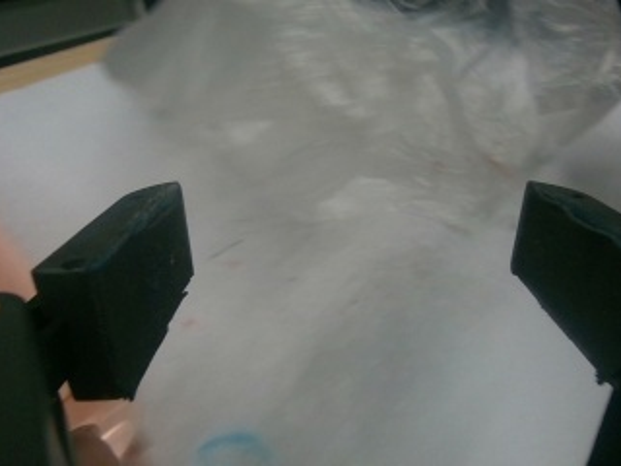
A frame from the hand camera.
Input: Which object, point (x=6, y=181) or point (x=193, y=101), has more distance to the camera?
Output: Point (x=193, y=101) is the farther one.
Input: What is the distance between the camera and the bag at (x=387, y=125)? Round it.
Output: Approximately 14 inches.
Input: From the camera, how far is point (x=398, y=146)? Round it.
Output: 13 inches.
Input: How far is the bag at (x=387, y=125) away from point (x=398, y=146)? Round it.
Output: Straight line: 1 inch.
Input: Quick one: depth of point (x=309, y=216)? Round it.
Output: It's about 11 inches away.
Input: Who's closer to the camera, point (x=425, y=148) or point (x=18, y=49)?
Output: Going with point (x=425, y=148).
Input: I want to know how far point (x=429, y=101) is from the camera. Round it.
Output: 15 inches.
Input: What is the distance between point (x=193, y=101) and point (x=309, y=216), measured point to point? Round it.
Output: Around 7 inches, point to point.
